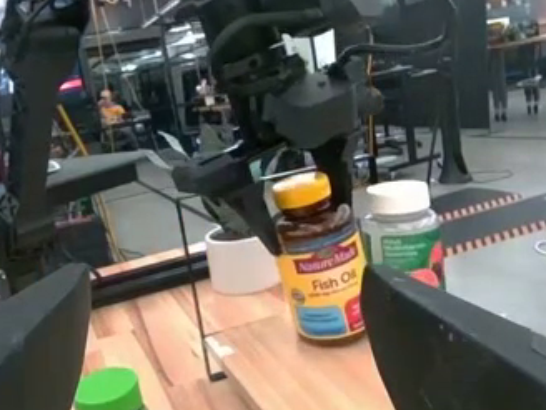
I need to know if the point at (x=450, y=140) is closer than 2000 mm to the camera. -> Nope.
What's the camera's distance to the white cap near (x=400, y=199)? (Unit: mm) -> Around 469 mm.
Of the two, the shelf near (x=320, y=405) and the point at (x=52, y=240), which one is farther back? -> The point at (x=52, y=240).
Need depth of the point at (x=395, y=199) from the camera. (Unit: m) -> Around 0.468 m.
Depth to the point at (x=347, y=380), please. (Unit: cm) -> Around 41.3 cm.
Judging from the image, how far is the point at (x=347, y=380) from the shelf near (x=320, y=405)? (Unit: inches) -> Around 1.4 in.
